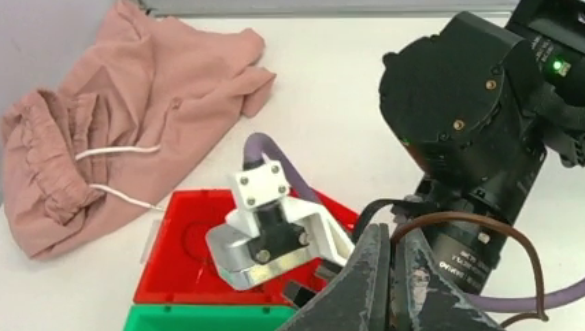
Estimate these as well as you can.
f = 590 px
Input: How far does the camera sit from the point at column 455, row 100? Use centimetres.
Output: Somewhere near 23.9 cm.
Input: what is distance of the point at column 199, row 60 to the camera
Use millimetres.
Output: Roughly 809 mm from the viewpoint.
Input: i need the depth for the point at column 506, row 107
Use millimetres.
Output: The camera is 242 mm from the point at column 506, row 107.
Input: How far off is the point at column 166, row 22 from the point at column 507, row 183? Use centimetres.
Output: 69.8 cm
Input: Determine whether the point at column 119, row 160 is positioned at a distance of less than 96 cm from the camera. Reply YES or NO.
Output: YES
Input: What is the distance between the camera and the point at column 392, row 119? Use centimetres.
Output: That's 25.1 cm.
